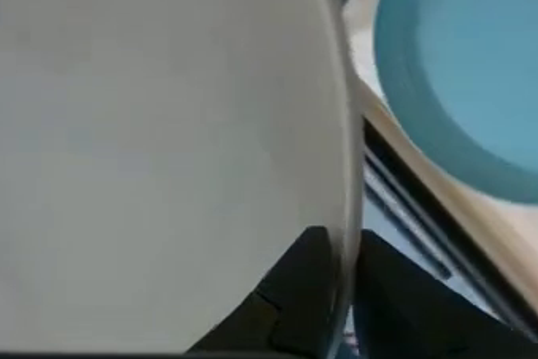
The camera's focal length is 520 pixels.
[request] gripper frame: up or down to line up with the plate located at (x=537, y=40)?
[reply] You'd move up.
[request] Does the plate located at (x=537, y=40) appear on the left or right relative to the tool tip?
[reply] My answer: right.
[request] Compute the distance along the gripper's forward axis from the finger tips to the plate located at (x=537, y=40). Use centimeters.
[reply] The plate located at (x=537, y=40): 20.6 centimeters.
